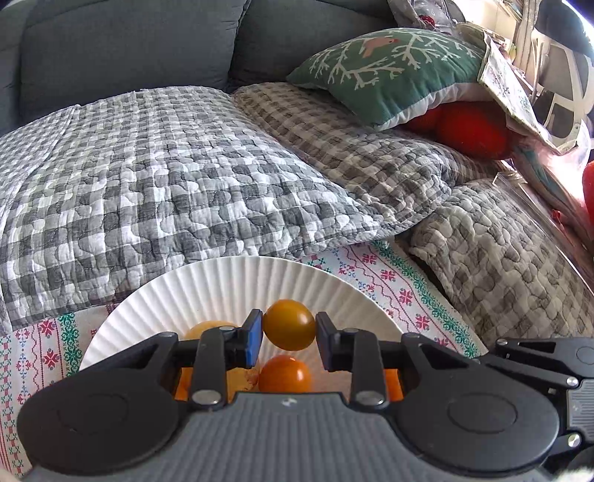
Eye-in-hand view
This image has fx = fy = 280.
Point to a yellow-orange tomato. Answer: (290, 324)
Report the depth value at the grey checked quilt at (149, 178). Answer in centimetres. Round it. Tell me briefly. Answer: Approximately 22 cm.
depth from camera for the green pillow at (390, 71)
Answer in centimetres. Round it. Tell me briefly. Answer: 30 cm from the camera.
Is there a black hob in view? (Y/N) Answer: N
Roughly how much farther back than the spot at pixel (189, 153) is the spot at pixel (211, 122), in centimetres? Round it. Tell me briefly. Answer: My estimate is 9 cm.
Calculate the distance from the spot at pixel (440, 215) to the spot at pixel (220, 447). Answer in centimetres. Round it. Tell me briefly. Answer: That's roughly 29 cm.
